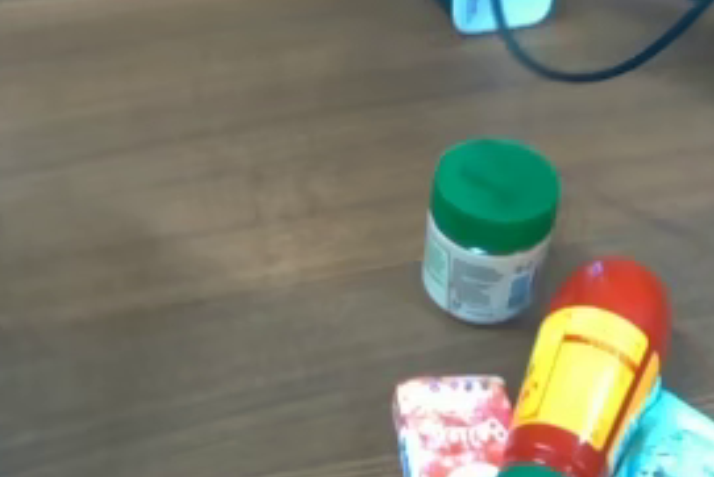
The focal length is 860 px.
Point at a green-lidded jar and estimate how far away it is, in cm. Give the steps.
Location: (494, 198)
Edge pixels: (474, 322), (504, 140)
Span in the image = √((504 - 474)² + (322 - 140)²) = 184 px
Physical span ≈ 10.1 cm
Distance = focal length · physical span / span in the image = 860 · 10.1 / 184 = 47.2 cm
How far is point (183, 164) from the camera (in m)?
0.584
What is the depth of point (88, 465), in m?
0.415
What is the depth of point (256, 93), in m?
0.645
